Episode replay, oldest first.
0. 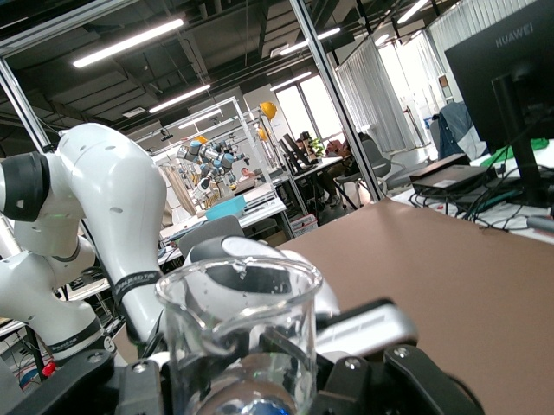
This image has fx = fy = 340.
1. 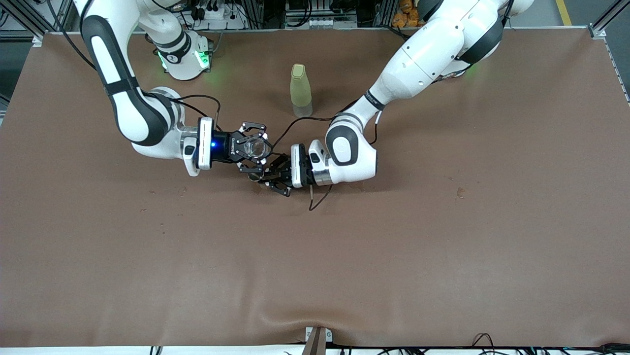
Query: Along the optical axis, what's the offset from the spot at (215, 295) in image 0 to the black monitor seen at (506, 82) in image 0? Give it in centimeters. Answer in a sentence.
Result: Depth-wise, the black monitor seen at (506, 82) in image 0 exceeds the spot at (215, 295) in image 0 by 69.3 centimeters.
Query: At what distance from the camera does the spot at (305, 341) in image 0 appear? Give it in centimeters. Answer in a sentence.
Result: Relative to the camera, the spot at (305, 341) in image 0 sits at a depth of 9.8 centimeters.
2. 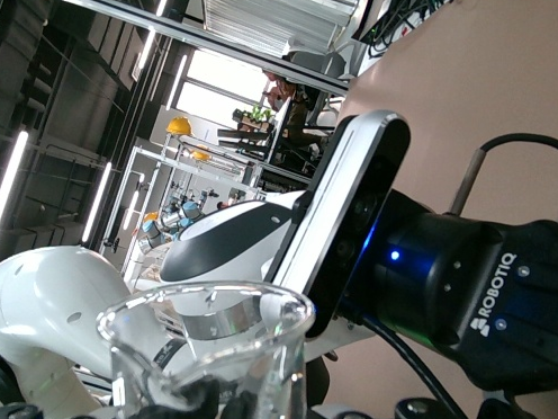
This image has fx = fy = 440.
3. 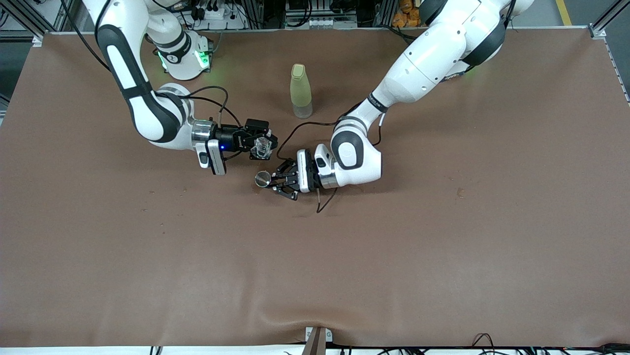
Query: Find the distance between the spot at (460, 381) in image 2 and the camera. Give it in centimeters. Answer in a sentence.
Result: Measured from the camera, the spot at (460, 381) in image 2 is 43.3 centimeters away.
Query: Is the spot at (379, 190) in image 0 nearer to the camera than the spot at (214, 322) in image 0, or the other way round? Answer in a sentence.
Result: Of the spot at (214, 322) in image 0 and the spot at (379, 190) in image 0, nearest the camera position is the spot at (214, 322) in image 0.
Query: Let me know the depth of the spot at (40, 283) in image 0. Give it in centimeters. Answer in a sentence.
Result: The camera is separated from the spot at (40, 283) in image 0 by 67.0 centimeters.
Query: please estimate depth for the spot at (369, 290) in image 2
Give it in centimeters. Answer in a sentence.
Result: The camera depth at the spot at (369, 290) in image 2 is 20.9 centimeters.
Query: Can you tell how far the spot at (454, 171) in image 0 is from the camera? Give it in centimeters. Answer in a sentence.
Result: The camera sees the spot at (454, 171) in image 0 at a depth of 122.6 centimeters.
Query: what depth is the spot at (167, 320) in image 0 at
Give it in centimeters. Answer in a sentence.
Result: Relative to the camera, the spot at (167, 320) in image 0 sits at a depth of 9.9 centimeters.
